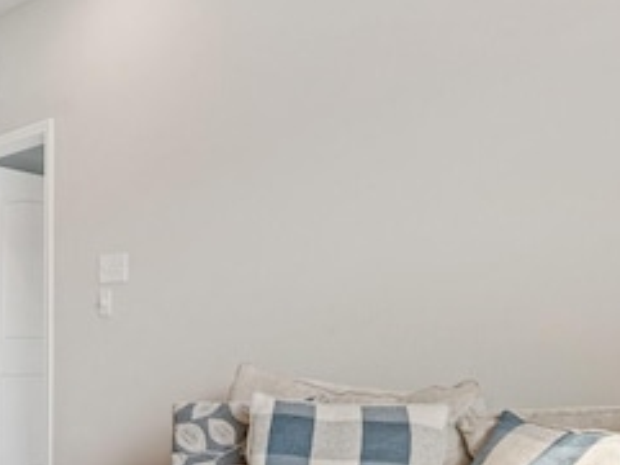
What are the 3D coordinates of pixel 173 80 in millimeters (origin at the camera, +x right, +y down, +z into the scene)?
(-541, -580, 3118)

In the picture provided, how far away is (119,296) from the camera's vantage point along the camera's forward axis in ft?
10.5

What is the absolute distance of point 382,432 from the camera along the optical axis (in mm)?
1874

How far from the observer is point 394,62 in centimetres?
260

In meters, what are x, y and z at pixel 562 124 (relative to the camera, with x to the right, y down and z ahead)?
(0.62, -0.26, 2.31)

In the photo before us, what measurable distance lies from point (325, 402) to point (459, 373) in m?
0.43

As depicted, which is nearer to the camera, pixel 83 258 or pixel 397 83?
pixel 397 83

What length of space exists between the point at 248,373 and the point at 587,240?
0.97 m

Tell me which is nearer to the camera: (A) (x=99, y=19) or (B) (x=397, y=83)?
(B) (x=397, y=83)

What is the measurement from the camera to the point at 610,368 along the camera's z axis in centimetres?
215

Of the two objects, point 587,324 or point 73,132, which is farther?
point 73,132

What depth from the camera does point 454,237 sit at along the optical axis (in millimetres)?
2421

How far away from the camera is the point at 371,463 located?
1826 mm

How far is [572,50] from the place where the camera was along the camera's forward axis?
7.61 feet

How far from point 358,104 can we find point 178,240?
0.85 metres

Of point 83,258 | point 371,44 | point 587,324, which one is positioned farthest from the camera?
point 83,258

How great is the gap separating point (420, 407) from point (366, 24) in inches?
50.7

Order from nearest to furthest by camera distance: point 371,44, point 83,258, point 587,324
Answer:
1. point 587,324
2. point 371,44
3. point 83,258

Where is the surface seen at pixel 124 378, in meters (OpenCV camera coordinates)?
(-0.76, 0.60, 3.12)

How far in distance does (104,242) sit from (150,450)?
2.99 feet

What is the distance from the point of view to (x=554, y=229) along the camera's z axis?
2280 mm

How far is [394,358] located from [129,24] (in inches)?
70.9

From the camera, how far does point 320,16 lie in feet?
9.08
